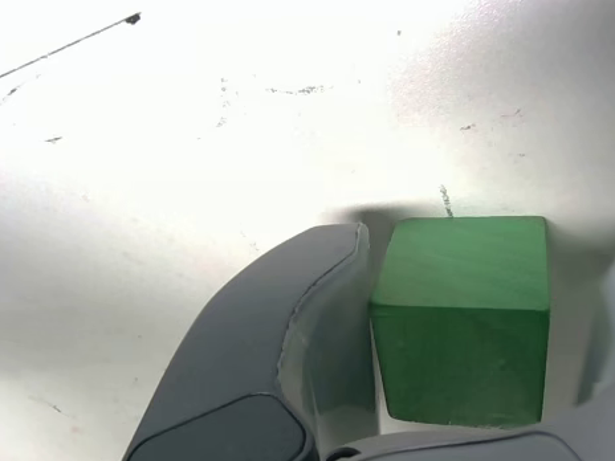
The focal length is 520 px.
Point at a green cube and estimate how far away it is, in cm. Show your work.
Pixel: (465, 322)
Edge pixels: (371, 321), (549, 321)
Size in pixels = 549 − 371 = 178 px
Actual size ≈ 3.8 cm
Depth = focal length × actual size / size in pixels = 520 × 3.8 / 178 = 11.1 cm
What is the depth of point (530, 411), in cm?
12.0
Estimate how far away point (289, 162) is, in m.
0.145
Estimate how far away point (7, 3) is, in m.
0.137
